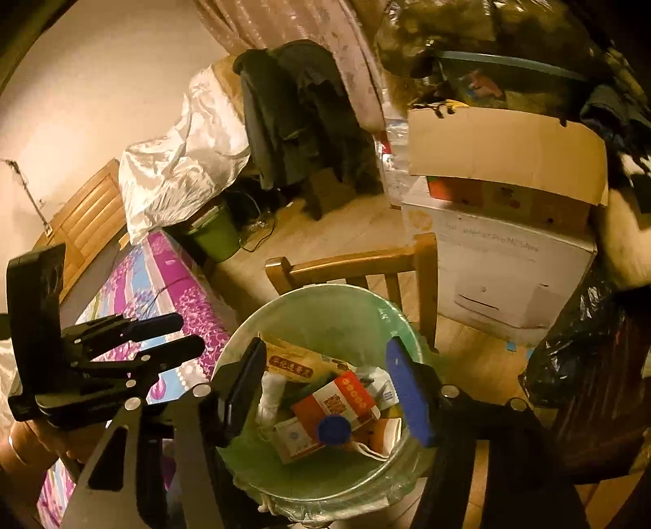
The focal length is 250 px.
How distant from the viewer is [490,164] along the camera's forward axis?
31.6cm

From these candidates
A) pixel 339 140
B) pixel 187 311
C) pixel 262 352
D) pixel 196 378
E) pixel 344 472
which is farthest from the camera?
pixel 339 140

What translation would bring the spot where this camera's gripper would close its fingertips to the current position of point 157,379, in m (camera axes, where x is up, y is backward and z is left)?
(-0.033, -0.002, 0.115)

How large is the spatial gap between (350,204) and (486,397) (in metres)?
1.26

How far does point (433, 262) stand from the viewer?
320 millimetres

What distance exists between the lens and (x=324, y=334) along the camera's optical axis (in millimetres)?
358

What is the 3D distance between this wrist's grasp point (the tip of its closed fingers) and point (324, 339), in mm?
239

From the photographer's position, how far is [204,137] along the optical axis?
1268 millimetres

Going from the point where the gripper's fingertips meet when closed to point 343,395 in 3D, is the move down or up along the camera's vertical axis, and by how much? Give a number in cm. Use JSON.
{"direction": "down", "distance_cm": 10.9}

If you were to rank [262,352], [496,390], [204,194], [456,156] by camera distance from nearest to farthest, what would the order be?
[262,352]
[456,156]
[496,390]
[204,194]

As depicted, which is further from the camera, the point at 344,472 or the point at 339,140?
the point at 339,140

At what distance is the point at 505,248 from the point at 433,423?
0.54 meters

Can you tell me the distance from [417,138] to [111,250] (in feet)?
5.94

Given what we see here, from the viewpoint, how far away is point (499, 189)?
1.333 ft

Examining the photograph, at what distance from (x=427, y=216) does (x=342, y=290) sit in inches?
14.67

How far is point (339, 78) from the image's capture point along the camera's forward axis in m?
0.84

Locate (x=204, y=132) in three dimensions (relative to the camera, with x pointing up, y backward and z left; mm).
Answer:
(923, -1273, 775)

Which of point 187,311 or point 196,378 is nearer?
point 196,378

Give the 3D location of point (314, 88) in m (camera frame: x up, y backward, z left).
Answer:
(0.795, -0.842, 0.045)

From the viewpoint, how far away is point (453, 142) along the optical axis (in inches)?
13.63

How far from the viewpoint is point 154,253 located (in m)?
0.74

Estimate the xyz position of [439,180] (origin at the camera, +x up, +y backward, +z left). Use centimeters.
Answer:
(22.0, -50.2, -26.2)

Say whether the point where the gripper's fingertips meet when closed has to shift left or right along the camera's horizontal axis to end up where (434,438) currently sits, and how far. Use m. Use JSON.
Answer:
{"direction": "right", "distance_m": 0.033}

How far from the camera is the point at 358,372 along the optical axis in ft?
1.13

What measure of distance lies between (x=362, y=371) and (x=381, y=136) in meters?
1.09

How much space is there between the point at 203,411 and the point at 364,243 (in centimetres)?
117.4

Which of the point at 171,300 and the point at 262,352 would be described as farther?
the point at 171,300
